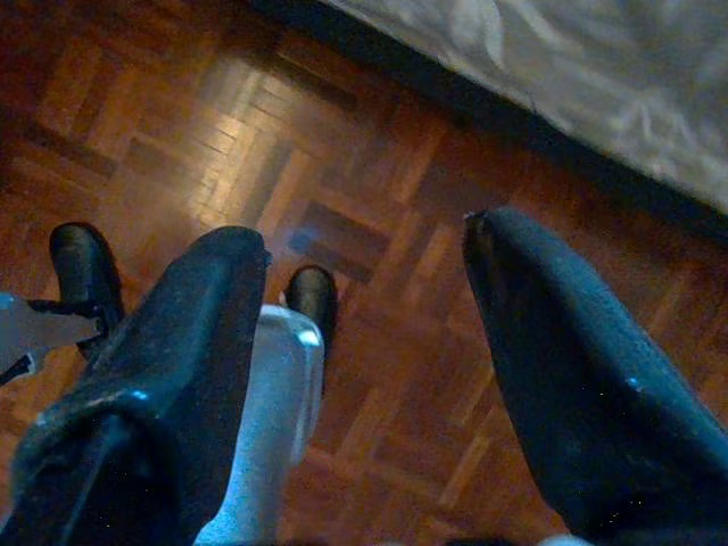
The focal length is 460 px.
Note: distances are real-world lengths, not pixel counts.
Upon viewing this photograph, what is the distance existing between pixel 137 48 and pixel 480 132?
479mm

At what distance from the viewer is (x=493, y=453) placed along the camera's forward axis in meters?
0.71

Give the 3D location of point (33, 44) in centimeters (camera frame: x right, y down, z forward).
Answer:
(-43.3, -29.8, 61.7)

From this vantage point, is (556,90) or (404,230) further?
(404,230)

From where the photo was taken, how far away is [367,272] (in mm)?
669

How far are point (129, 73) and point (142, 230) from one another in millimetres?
212

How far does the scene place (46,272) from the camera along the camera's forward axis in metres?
0.66

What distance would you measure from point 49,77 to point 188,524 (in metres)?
0.74

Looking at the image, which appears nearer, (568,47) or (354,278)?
(568,47)

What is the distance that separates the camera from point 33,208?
2.129ft

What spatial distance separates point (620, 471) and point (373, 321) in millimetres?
627

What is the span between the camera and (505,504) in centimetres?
72.7

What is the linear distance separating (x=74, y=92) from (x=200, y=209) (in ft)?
0.74

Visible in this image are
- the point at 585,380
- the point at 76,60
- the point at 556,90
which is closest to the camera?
the point at 585,380

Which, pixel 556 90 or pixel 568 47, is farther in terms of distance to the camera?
pixel 556 90

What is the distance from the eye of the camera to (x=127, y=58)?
618mm

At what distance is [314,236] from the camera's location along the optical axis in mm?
660

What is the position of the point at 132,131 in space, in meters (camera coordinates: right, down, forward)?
(-0.310, -0.187, 0.630)

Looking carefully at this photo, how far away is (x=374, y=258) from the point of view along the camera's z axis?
26.20 inches

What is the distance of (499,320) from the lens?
0.277 ft

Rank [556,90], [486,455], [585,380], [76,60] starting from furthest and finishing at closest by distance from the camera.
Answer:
[486,455]
[76,60]
[556,90]
[585,380]

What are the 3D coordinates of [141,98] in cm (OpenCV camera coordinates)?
(-29.6, -23.1, 62.6)

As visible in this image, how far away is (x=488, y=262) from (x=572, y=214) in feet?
2.10
